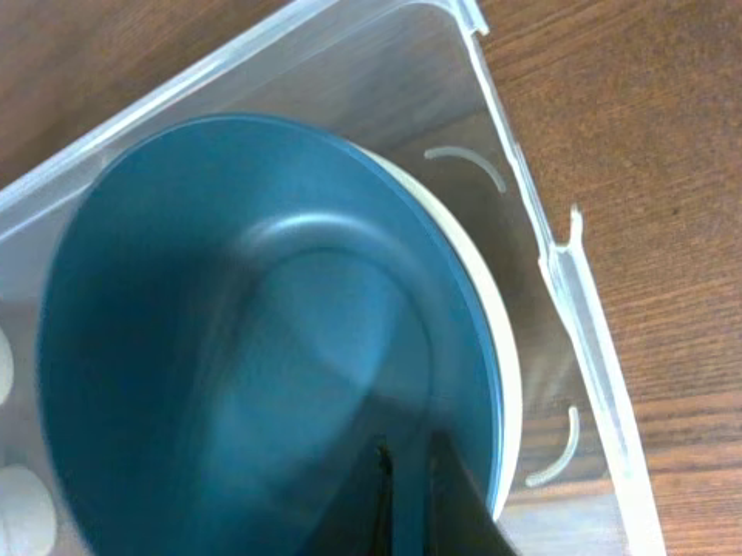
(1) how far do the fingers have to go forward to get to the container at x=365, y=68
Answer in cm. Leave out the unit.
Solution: 17.5
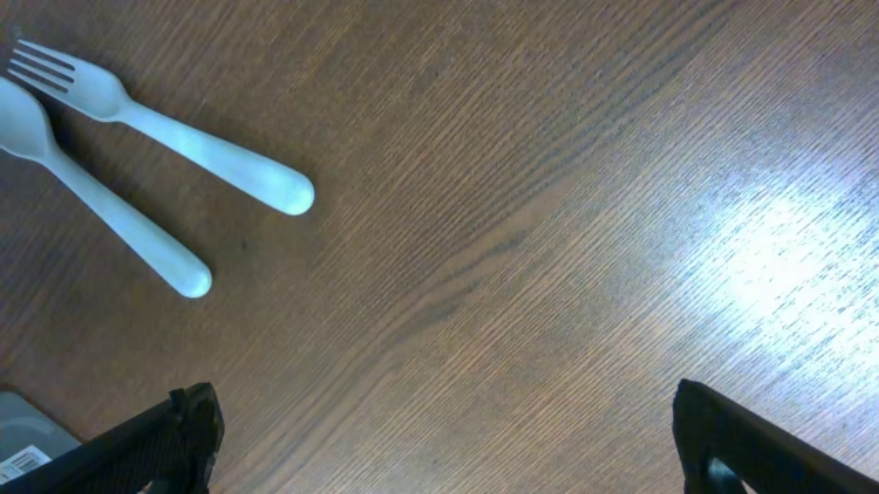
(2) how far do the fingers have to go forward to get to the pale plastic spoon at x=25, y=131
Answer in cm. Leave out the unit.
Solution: 15.8
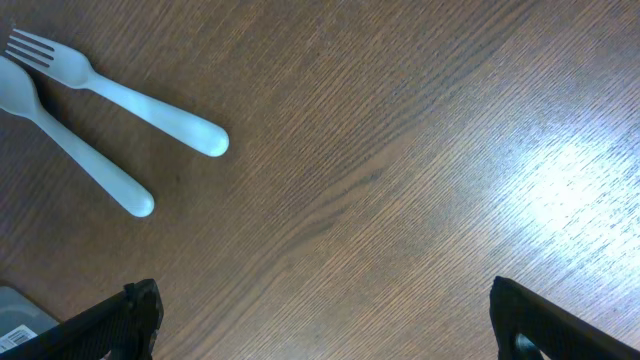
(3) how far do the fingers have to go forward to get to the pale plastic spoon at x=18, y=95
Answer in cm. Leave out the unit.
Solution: 15.8
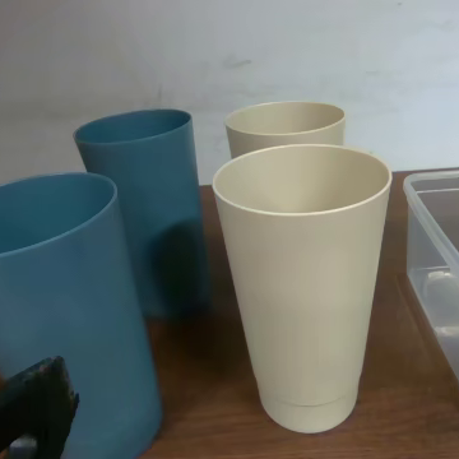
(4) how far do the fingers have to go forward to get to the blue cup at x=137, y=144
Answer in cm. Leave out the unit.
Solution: 20.8
